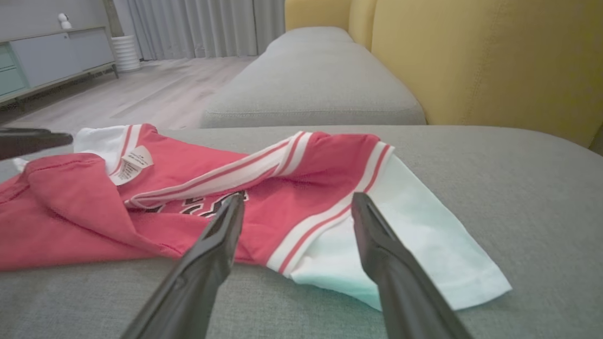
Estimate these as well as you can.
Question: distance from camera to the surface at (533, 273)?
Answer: 0.182 m

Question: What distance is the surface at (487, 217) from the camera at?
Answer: 0.228 m

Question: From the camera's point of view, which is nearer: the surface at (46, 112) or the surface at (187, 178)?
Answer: The surface at (187, 178)

